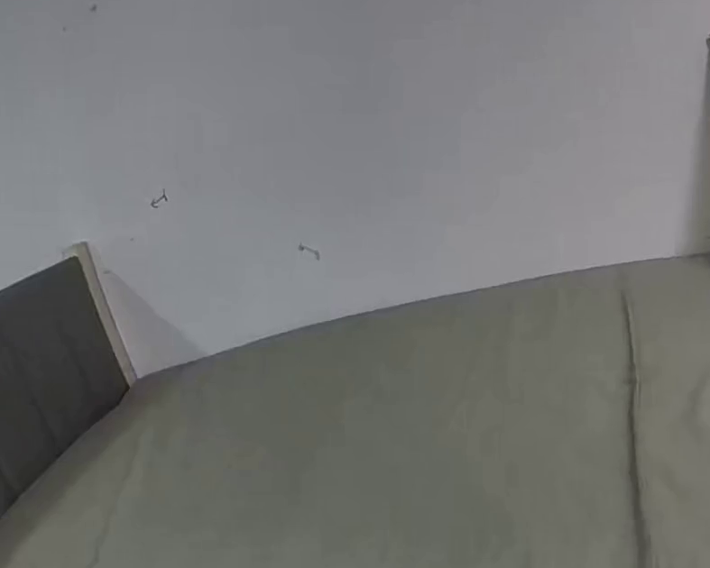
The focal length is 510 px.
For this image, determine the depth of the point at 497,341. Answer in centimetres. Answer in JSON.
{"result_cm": 74.7}
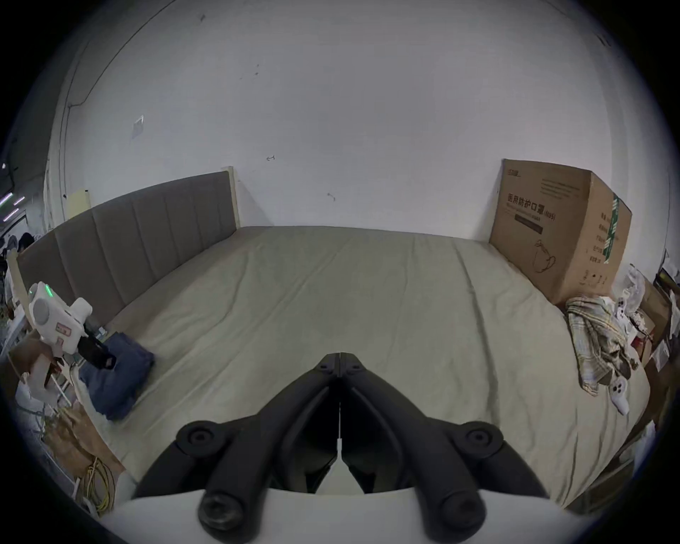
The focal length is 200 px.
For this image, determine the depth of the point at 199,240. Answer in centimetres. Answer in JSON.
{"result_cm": 78.9}
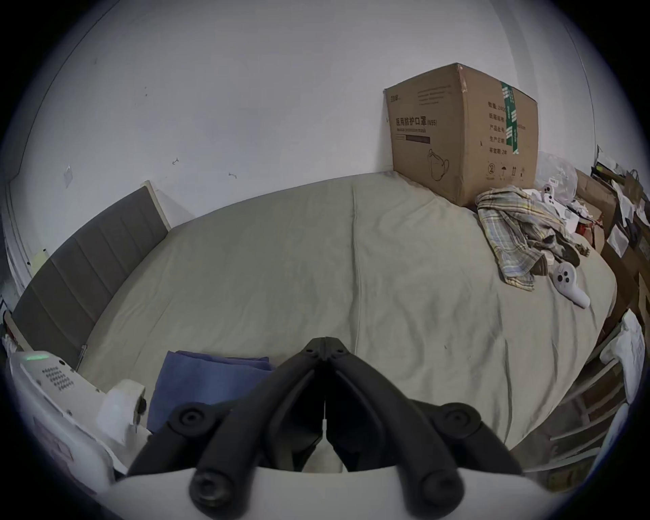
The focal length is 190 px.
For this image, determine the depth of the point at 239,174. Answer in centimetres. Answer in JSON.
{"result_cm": 94.6}
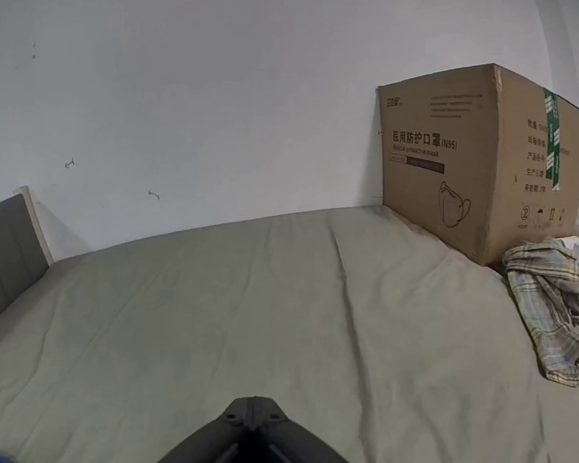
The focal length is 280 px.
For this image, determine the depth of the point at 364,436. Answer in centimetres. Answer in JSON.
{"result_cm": 24.0}
